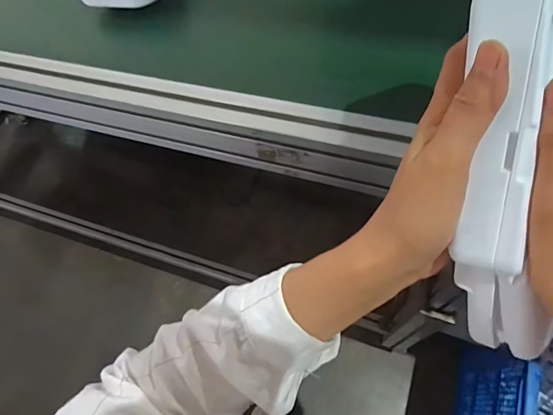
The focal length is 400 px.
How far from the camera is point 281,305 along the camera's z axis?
24.0 cm

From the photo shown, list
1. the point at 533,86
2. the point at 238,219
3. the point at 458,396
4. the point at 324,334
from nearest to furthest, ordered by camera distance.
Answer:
the point at 533,86 < the point at 324,334 < the point at 458,396 < the point at 238,219

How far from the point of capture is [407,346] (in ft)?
4.219

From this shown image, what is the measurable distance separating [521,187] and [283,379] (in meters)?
0.190

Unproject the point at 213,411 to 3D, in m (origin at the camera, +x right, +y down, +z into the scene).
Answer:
(-0.043, 0.138, 0.276)

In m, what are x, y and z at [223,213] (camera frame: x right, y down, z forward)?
(-0.205, 0.024, 1.578)

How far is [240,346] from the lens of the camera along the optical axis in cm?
25.7

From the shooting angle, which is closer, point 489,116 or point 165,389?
point 489,116

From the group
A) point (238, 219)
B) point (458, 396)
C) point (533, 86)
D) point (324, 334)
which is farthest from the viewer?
point (238, 219)

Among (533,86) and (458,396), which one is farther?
(458,396)

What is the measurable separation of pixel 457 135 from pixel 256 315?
0.153 meters

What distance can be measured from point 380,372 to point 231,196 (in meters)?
0.819

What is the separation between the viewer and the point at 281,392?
0.275 meters

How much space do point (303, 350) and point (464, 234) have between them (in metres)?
0.123

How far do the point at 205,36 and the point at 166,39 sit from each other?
6.0 cm

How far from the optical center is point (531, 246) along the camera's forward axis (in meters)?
0.177

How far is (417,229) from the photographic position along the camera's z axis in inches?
7.60

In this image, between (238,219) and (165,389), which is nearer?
(165,389)

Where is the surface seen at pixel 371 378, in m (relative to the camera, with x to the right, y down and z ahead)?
(0.312, 0.562, 1.318)

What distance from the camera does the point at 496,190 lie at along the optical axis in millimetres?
182

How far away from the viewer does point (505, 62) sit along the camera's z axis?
0.168m

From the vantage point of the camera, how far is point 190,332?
272mm

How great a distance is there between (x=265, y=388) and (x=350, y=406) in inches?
46.18
